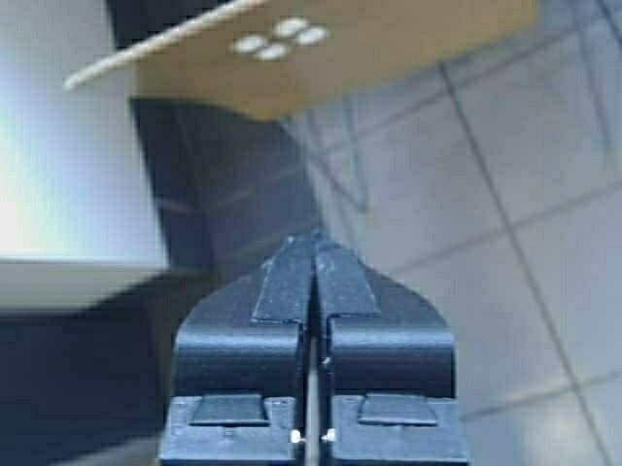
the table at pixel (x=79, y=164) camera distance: 108.3 cm
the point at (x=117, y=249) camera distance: 109.2 cm
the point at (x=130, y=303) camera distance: 130.8 cm
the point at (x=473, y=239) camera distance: 113.2 cm
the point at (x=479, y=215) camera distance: 113.3 cm
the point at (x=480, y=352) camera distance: 110.9 cm
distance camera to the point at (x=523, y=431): 107.0 cm
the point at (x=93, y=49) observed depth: 124.5 cm
